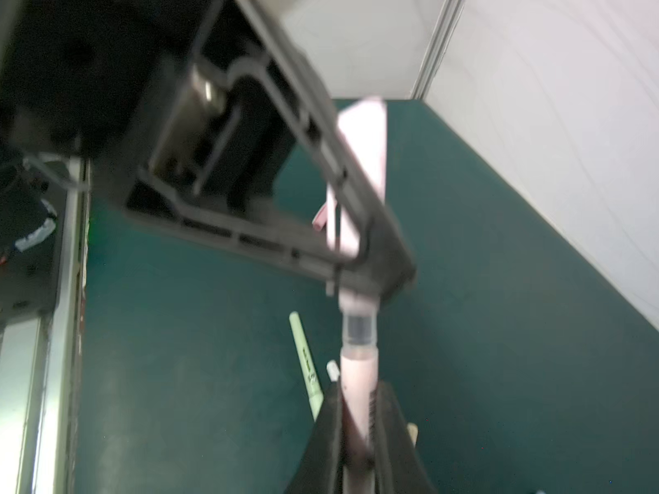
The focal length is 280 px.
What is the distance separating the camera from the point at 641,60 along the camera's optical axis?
0.361 metres

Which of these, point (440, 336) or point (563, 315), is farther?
point (563, 315)

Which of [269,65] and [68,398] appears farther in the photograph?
[68,398]

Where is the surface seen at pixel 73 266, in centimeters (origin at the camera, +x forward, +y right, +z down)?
(30.9, -25.3, 1.7)

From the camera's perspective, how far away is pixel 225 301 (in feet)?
1.028

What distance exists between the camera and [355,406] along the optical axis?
80 millimetres

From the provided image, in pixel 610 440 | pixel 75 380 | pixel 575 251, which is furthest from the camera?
pixel 575 251

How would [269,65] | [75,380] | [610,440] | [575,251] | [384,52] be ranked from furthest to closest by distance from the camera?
[384,52], [575,251], [610,440], [75,380], [269,65]

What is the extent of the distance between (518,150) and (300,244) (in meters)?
0.663

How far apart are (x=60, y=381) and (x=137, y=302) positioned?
73 millimetres

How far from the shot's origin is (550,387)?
31.1cm

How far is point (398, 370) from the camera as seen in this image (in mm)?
297

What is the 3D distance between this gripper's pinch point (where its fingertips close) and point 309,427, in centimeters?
19.2

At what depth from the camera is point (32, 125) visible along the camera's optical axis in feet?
0.241

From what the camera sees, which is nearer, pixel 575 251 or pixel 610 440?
pixel 610 440

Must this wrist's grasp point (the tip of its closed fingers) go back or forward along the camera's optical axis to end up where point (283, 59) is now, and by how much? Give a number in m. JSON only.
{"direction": "back", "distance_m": 0.028}

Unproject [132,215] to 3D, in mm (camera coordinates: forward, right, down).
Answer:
(82, -53, -8)

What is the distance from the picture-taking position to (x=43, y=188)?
34.6cm

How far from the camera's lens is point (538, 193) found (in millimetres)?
535

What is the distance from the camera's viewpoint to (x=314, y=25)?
0.563 m

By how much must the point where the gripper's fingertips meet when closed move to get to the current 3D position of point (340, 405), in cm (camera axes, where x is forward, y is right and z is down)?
(-1.4, -0.6, -0.5)

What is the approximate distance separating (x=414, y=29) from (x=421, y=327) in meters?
0.667

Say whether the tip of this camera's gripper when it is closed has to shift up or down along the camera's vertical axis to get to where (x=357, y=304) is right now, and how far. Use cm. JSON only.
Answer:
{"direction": "up", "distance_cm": 3.2}

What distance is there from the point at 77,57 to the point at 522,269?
0.520 meters

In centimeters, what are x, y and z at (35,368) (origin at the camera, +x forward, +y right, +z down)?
(25.5, -23.4, 9.1)

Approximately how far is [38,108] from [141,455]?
9.83 inches

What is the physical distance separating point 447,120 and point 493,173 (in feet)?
0.702
